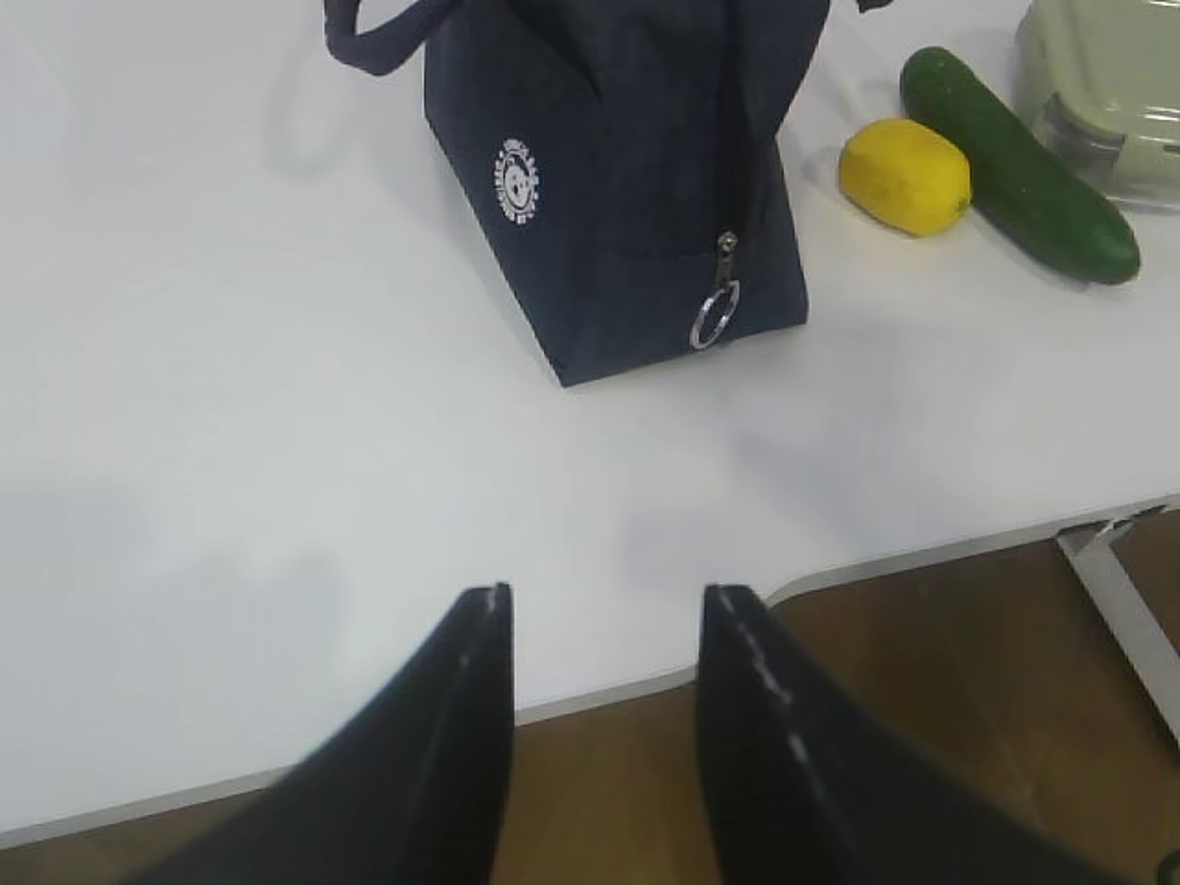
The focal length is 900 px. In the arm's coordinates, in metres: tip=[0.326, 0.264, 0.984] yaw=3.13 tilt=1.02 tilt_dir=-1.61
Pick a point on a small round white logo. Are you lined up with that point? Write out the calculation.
Small round white logo: pixel (519, 181)
Going straight down, the gripper lands: below the picture
Offset right in the picture ~ -0.028 m
Offset up in the picture ~ 0.247 m
Picture right, in the arm's axes = (cos(yaw), sin(yaw)) = (cos(3.13), sin(3.13)) = (-1.000, 0.012)
Picture up, in the arm's axes = (-sin(yaw), cos(yaw)) = (-0.012, -1.000)
Move = offset right * picture right + offset up * picture up = -0.028 * (-1.000, 0.012) + 0.247 * (-0.012, -1.000) = (0.025, -0.247) m
Goal = tip + move = (0.326, 0.264) + (0.025, -0.247) = (0.351, 0.017) m
Distance to move = sqrt(0.025**2 + (-0.247)**2) = 0.248 m
Lined up (within 0.02 m)? 0.248 >= 0.02, so no
